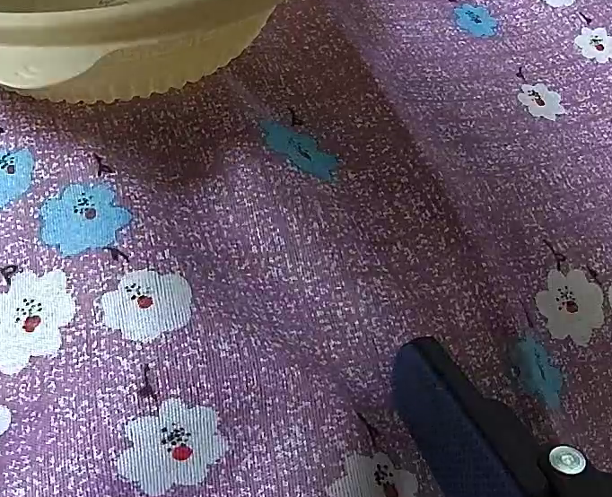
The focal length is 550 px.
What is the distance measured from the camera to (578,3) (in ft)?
0.682

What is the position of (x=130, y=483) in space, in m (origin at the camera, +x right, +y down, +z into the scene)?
(-0.031, 0.046, 0.096)

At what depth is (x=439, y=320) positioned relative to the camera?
129mm

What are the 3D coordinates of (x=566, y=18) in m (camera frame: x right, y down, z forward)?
(0.118, -0.091, 0.204)

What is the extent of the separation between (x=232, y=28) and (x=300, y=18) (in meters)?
0.071

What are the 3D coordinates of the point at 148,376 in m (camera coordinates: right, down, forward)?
(-0.031, 0.027, 0.108)

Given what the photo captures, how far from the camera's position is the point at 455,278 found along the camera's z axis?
13.6 cm

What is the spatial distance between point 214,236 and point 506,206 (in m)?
0.084

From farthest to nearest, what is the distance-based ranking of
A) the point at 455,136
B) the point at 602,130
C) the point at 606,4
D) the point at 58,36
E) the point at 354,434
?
1. the point at 606,4
2. the point at 602,130
3. the point at 455,136
4. the point at 354,434
5. the point at 58,36

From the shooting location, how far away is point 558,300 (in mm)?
140

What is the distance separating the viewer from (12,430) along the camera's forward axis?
0.314 feet

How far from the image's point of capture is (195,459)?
0.102m

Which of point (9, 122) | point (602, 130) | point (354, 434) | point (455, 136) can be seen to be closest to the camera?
point (354, 434)

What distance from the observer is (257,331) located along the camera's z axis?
0.118 meters

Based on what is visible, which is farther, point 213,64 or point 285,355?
point 213,64

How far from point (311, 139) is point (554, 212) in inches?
3.04

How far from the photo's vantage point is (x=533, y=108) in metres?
0.177

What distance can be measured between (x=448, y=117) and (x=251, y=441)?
11.1 cm

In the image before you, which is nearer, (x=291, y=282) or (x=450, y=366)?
(x=450, y=366)

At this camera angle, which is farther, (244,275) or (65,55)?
(244,275)

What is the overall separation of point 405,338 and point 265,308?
1.31 inches

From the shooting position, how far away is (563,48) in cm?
19.8

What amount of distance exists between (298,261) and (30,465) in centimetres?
7.4
